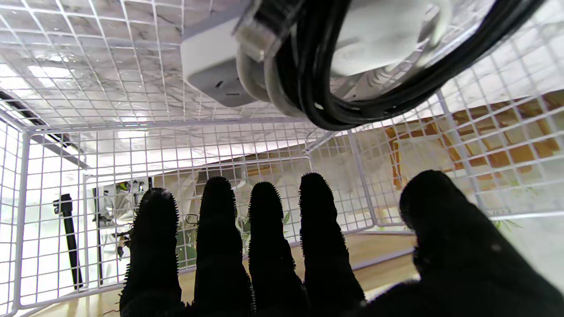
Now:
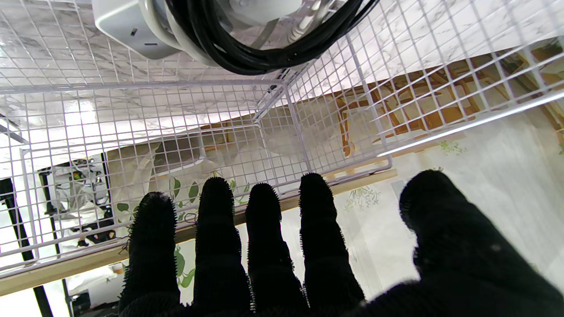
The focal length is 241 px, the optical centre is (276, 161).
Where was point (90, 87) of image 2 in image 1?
[157, 125]
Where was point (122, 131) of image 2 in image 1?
[177, 159]
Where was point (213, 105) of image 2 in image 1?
[264, 137]
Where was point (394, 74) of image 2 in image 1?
[462, 107]
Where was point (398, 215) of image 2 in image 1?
hidden
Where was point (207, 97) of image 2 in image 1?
[261, 129]
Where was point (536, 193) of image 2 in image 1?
out of view
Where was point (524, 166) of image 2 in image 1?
out of view
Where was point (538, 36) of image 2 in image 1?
out of view
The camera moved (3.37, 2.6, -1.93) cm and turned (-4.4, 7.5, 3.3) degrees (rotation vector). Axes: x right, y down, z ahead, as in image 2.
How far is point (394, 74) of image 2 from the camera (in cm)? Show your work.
In image 1: (462, 107)
Lens distortion: small
Corrected for the turn = (462, 107) rotated by (4.4, -7.5, -3.3) degrees = (416, 84)
Shift in x = 416 − 394 = 22 px
Pixels from centre = 416 − 276 = 140 px
Depth = (focal length × move right − pixels from centre × move ahead) / shift = (241 × 3.37 − 140 × (-1.93)) / 22 = (812.17 − (-270.2)) / 22 = 1082.37 / 22 = 49.2 cm
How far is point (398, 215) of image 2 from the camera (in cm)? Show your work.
In image 1: hidden, so can't triangulate
Depth ≈ 64.6 cm
